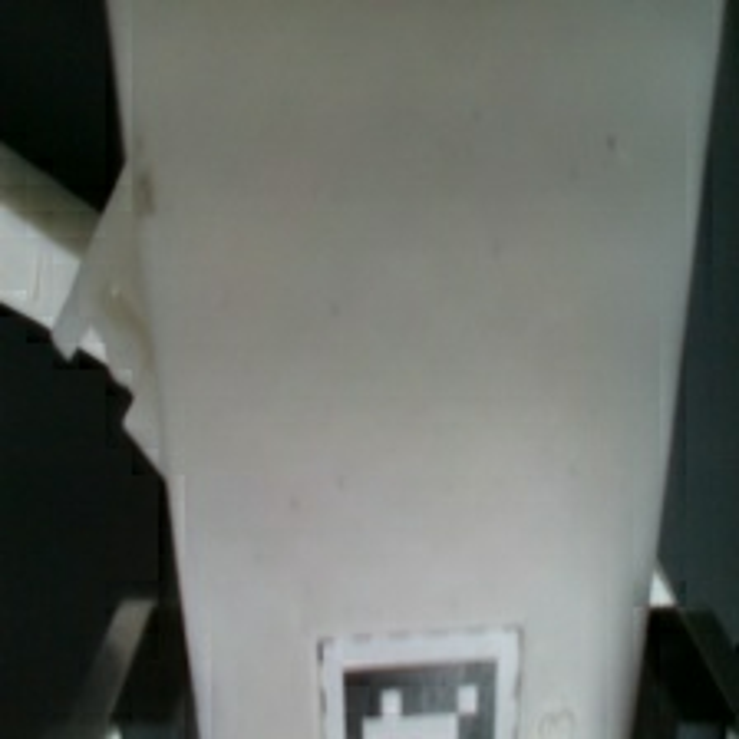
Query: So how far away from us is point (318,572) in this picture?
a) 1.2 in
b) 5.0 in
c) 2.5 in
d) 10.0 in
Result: c) 2.5 in
